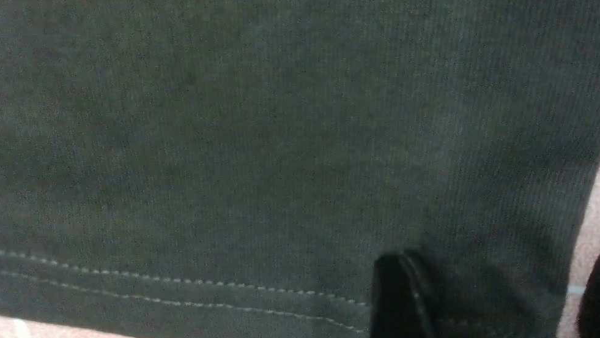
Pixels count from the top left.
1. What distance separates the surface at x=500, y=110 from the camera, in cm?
About 9.9cm.
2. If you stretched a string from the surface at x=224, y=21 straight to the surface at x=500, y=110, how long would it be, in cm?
Around 5.2cm, point to point.
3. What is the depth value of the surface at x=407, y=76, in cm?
Maybe 10.0cm.
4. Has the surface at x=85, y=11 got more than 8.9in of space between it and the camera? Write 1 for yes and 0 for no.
0
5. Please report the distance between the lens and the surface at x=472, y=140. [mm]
Roughly 102mm from the viewpoint.
